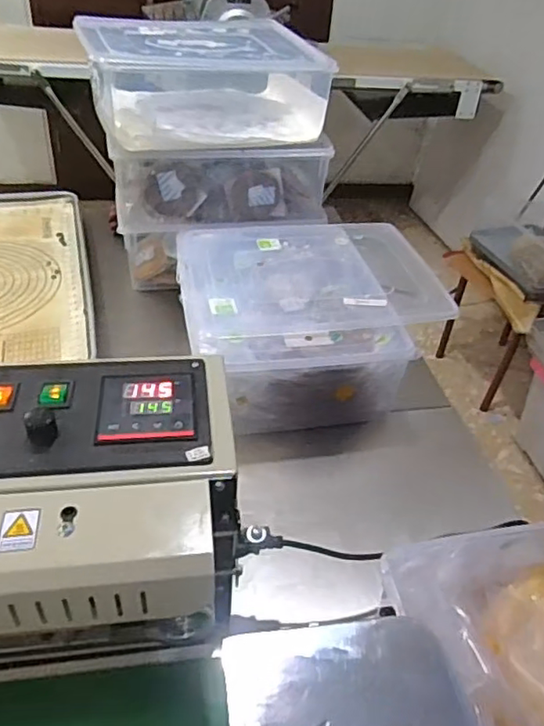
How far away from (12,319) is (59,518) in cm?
64.2

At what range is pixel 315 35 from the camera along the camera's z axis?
255.1 cm

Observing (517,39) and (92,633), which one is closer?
(92,633)

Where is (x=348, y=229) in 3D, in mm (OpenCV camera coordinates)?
(129, -225, 989)

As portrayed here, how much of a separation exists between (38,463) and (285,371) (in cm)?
38.6

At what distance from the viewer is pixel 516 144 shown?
209.9cm

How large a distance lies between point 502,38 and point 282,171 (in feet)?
5.601

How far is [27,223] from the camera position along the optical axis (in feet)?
3.844

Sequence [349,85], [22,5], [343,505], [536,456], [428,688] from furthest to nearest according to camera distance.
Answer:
1. [22,5]
2. [349,85]
3. [536,456]
4. [343,505]
5. [428,688]

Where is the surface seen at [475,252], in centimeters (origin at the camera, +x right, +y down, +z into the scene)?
(64.5, -35.1, 186.4)

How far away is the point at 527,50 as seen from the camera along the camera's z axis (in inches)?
80.81

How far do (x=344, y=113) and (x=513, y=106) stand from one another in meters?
0.644

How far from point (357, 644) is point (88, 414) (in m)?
0.255

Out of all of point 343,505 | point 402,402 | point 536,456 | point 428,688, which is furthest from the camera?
point 536,456

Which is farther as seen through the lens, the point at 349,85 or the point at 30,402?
the point at 349,85

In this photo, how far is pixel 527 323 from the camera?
1.602 m

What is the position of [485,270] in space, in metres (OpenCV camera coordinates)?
(0.636, -0.276, 1.752)

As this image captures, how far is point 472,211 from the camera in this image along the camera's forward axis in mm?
2349

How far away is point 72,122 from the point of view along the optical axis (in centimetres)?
203.7

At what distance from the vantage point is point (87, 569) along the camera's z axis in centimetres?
35.6

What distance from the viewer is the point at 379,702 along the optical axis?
0.405 meters

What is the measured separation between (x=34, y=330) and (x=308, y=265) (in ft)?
1.415

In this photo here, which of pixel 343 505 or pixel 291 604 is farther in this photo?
pixel 343 505
